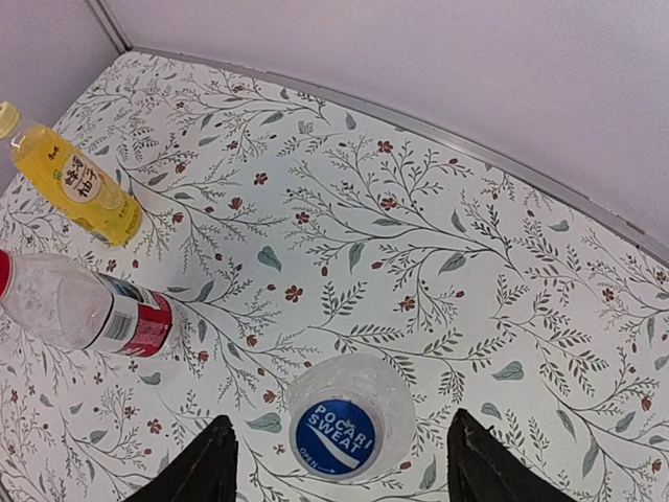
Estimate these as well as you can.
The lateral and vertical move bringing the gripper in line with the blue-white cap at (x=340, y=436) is 0 millimetres left and 5 millimetres down.
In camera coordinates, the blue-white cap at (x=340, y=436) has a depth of 97 millimetres.
